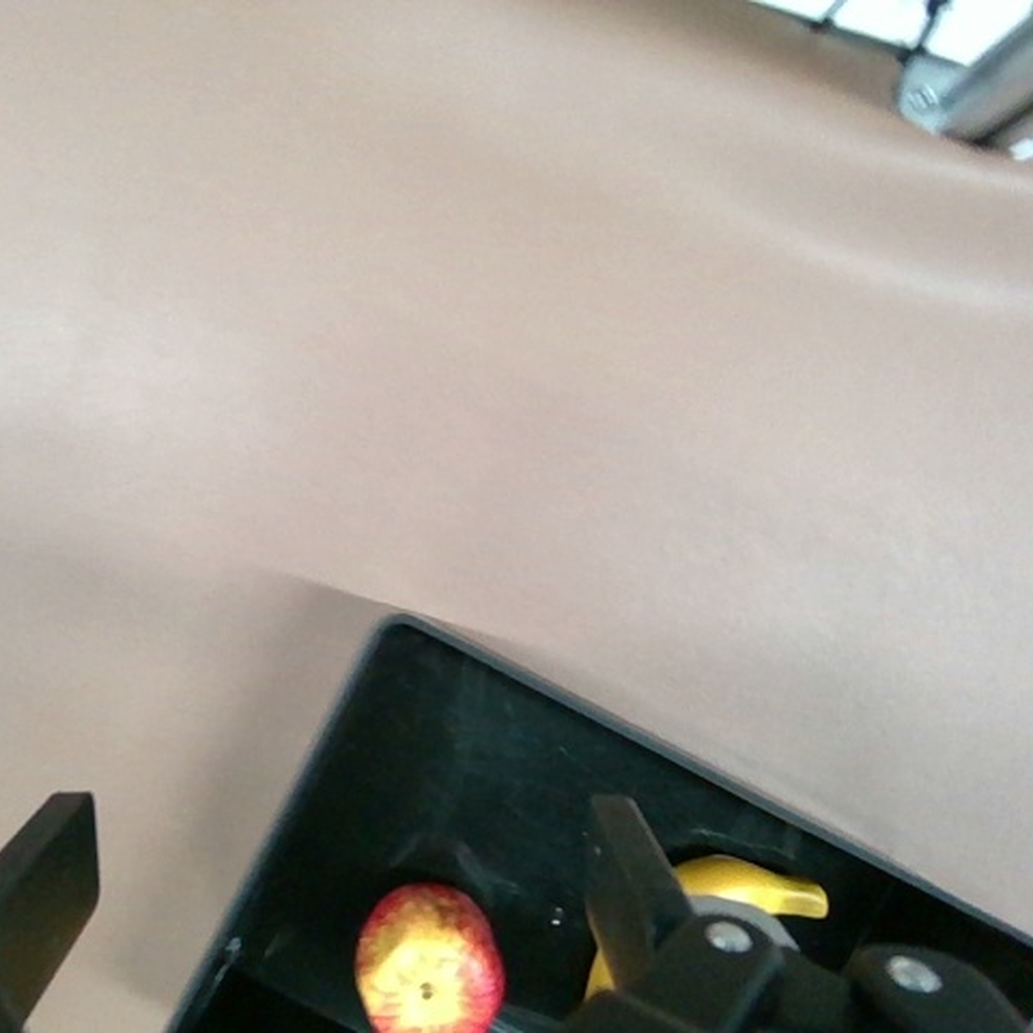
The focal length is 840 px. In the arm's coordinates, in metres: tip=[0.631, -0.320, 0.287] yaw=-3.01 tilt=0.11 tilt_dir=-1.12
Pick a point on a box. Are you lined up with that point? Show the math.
Box: at (328, 780)
Spot straight below the gripper: (395, 648)
Offset right in the picture ≈ -0.038 m
Offset up in the picture ≈ -0.072 m
Picture right, in the arm's axes = (cos(yaw), sin(yaw)) = (cos(-3.01), sin(-3.01)) = (-0.991, -0.131)
Picture up, in the arm's axes = (-sin(yaw), cos(yaw)) = (0.131, -0.991)
Move = offset right × picture right + offset up × picture up = -0.038 × (-0.991, -0.131) + (-0.072) × (0.131, -0.991) = (0.028, 0.076) m
Goal = tip + move = (0.631, -0.320) + (0.028, 0.076) = (0.659, -0.244) m
Length of the move = √(0.028² + 0.076²) = 0.081 m
Lined up (within 0.02 m)? 0.081 ≥ 0.02, so no
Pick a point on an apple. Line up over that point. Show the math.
Apple: at (429, 963)
Spot straight below the gripper: (395, 648)
Offset right in the picture ≈ 0.016 m
Offset up in the picture ≈ -0.139 m
Picture right, in the arm's axes = (cos(yaw), sin(yaw)) = (cos(-3.01), sin(-3.01)) = (-0.991, -0.131)
Picture up, in the arm's axes = (-sin(yaw), cos(yaw)) = (0.131, -0.991)
Move = offset right × picture right + offset up × picture up = 0.016 × (-0.991, -0.131) + (-0.139) × (0.131, -0.991) = (-0.034, 0.136) m
Goal = tip + move = (0.631, -0.320) + (-0.034, 0.136) = (0.597, -0.184) m
Length of the move = √((-0.034)² + 0.136²) = 0.140 m
Lined up already (within 0.02 m)? 0.140 ≥ 0.02, so no
